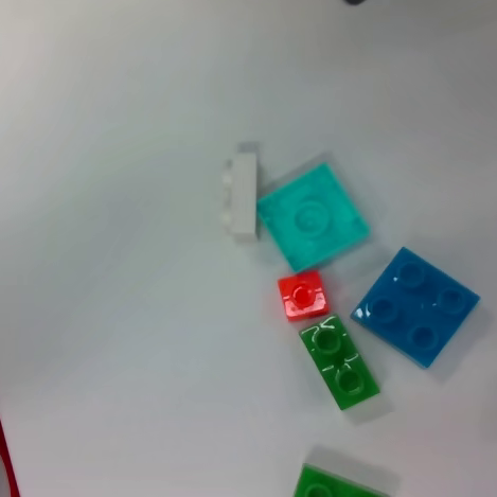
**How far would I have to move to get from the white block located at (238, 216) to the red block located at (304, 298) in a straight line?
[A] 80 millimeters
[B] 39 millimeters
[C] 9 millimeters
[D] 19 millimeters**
B

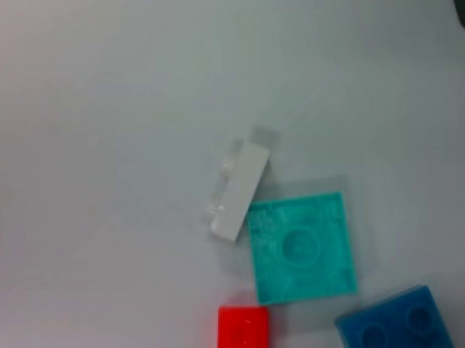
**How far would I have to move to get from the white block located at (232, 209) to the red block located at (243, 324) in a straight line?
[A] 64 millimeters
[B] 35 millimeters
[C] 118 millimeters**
B

